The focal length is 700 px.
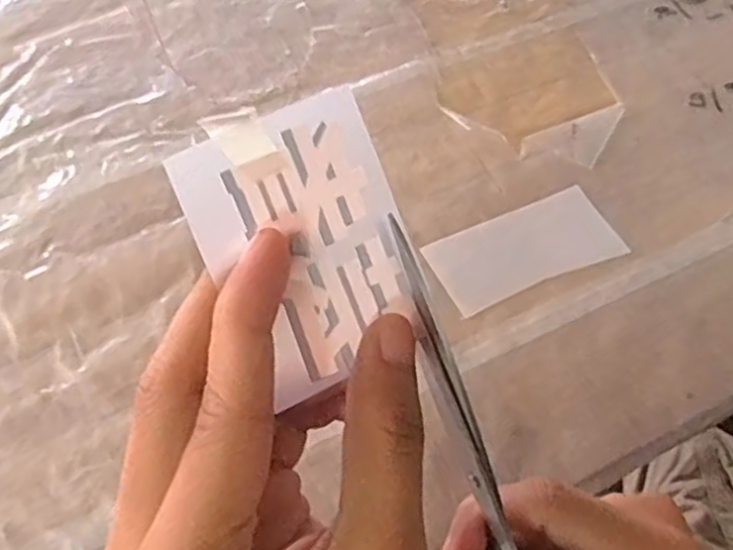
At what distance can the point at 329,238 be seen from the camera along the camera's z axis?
0.590 ft

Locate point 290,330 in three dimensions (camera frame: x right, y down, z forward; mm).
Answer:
(-19, 14, 181)

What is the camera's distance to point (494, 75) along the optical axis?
47.3 cm

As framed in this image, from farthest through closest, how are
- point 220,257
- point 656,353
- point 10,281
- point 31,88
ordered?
point 31,88 > point 10,281 > point 656,353 > point 220,257

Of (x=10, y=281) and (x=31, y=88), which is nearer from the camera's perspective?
(x=10, y=281)

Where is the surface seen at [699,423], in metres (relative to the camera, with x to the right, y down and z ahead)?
(0.163, 0.073, 0.335)

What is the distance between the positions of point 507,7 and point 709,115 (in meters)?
0.164

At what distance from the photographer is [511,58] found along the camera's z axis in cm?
48.2

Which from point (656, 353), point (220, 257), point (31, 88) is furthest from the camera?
point (31, 88)

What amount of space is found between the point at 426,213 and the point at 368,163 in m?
0.235

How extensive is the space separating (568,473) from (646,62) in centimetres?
30.0

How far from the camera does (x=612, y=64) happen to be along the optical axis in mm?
471

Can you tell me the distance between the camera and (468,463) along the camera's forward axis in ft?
1.076

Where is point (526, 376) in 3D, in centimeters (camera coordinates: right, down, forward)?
(8.2, 5.2, 35.4)

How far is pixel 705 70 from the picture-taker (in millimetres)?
470

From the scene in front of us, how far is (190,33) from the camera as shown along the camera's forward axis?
0.499 metres

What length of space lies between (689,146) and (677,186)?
0.038 metres

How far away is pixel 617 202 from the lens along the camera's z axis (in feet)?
1.355

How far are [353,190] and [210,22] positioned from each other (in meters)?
0.378

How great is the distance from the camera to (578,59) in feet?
1.562

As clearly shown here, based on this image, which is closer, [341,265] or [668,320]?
[341,265]

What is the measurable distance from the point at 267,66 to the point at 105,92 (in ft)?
0.347

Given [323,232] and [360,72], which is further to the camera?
[360,72]
